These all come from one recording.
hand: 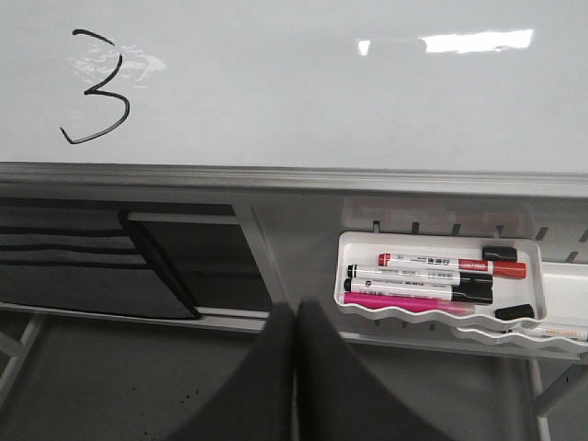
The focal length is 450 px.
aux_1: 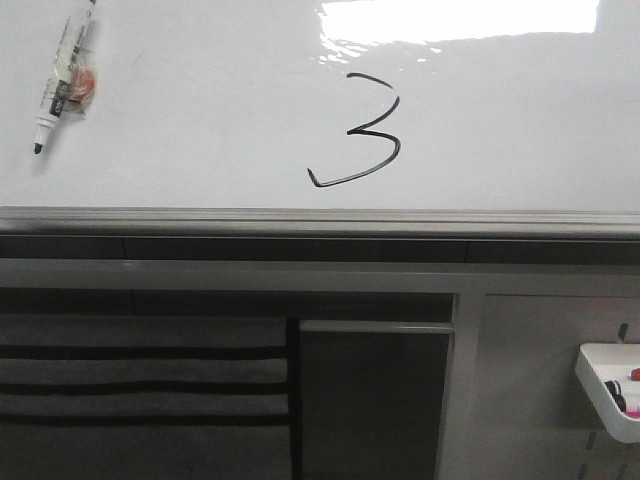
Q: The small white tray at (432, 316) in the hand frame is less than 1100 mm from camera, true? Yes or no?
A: yes
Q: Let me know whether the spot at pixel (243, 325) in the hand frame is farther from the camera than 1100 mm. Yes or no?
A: no
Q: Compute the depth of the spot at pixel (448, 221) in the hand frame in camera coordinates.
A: 450 mm
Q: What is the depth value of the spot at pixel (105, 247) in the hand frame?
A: 576 mm
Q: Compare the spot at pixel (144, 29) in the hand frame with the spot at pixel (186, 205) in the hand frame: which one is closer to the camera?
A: the spot at pixel (144, 29) in the hand frame
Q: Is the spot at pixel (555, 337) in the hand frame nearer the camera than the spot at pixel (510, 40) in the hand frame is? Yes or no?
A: no
